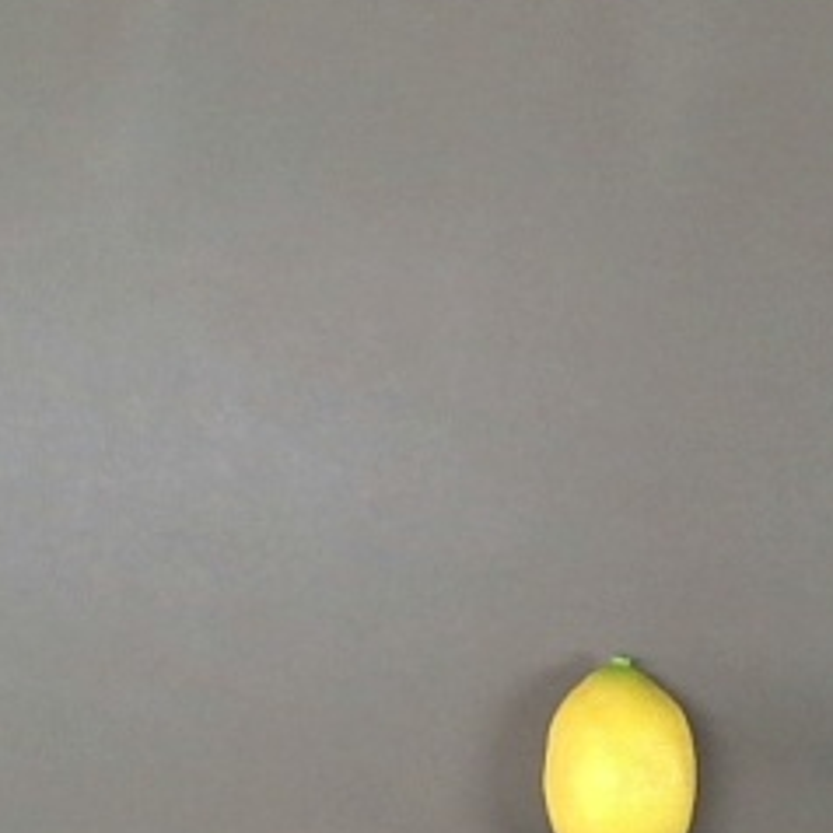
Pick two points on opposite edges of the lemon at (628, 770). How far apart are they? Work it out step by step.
Actual span ≈ 6.0 cm
Edge pixels: (547, 770), (694, 770)
Span in pixels = 694 - 547 = 147 px
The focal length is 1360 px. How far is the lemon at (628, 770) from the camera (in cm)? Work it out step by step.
Distance from the camera = focal length × actual span / span in pixels = 1360 × 6.0 / 147 = 55.5 cm
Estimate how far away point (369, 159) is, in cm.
62.6
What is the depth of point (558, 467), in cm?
61.3
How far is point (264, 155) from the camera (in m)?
0.630
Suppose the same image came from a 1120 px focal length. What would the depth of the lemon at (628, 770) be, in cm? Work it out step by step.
Distance from the camera = focal length × actual span / span in pixels = 1120 × 6.0 / 147 = 45.7 cm
